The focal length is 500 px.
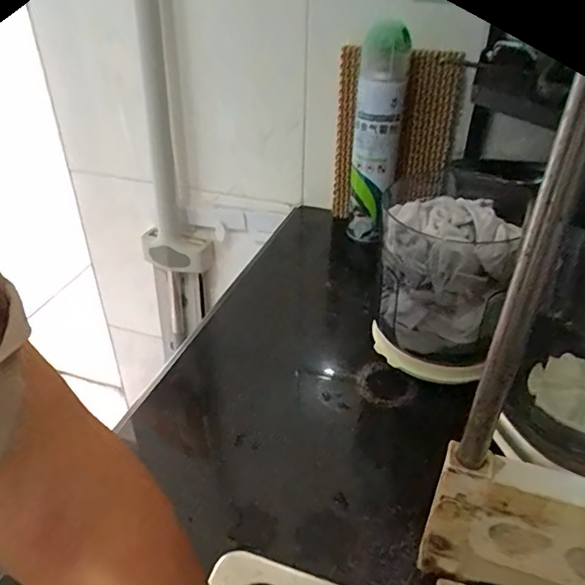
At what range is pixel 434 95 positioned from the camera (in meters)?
0.666

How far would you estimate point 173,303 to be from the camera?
1046 millimetres

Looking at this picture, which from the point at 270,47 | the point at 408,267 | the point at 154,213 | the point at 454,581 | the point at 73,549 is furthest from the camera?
the point at 154,213

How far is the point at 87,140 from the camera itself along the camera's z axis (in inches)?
36.74

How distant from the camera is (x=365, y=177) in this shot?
0.703 meters

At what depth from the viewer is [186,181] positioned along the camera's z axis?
3.020ft

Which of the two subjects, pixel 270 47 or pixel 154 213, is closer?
pixel 270 47

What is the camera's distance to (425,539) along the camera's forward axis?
34.7 centimetres

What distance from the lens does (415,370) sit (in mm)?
517

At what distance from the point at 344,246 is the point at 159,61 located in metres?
0.402

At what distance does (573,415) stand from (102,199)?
90.7cm

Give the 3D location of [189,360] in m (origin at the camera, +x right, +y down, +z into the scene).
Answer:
(-0.215, 0.143, 1.041)

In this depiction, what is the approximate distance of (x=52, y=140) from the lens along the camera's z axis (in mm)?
1004

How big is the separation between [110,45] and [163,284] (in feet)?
1.451

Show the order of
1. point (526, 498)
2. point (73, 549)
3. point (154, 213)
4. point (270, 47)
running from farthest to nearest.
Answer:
1. point (154, 213)
2. point (270, 47)
3. point (526, 498)
4. point (73, 549)

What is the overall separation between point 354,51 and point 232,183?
33.4cm

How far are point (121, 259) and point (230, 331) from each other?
0.912 ft

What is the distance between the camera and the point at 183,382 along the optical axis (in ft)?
3.425

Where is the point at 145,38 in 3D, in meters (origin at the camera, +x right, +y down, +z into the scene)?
(-0.216, -0.374, 0.733)

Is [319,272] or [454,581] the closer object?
[454,581]

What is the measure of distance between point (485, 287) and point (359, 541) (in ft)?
0.768

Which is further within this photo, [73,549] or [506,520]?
[506,520]

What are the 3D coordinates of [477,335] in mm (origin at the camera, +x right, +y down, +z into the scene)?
(176, 41, 475)
